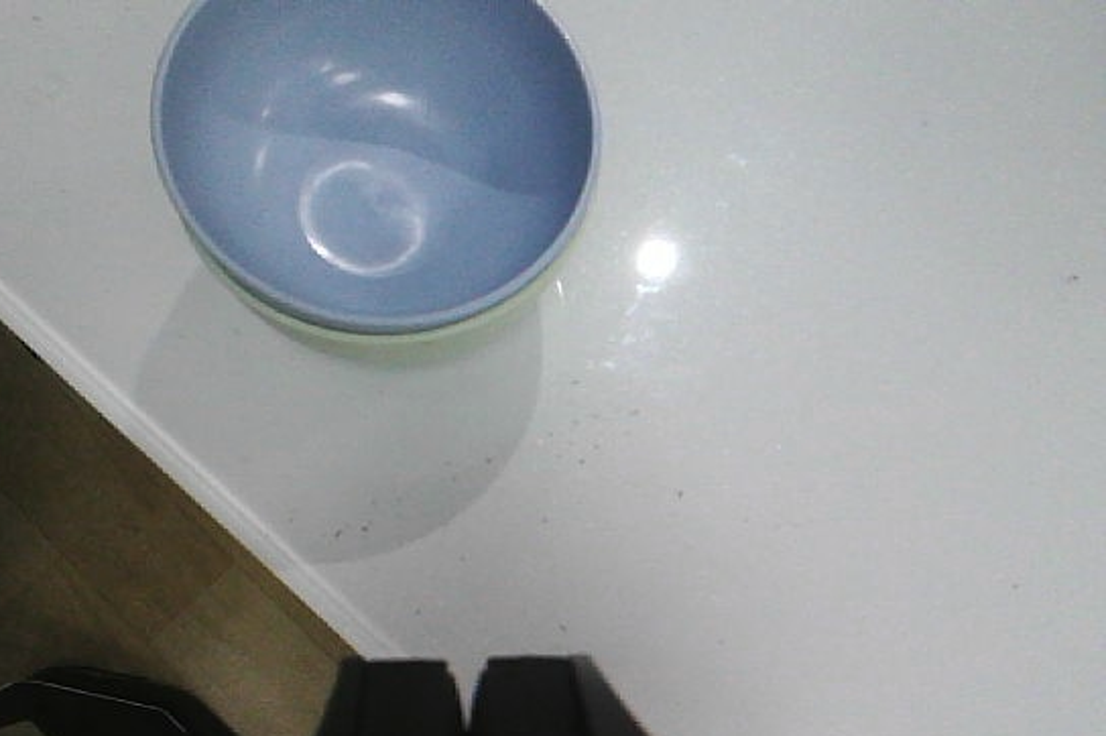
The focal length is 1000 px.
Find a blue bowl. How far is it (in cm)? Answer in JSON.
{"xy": [381, 161], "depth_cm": 36.6}
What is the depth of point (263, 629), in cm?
109.3
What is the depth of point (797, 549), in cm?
33.3
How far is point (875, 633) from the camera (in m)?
0.324
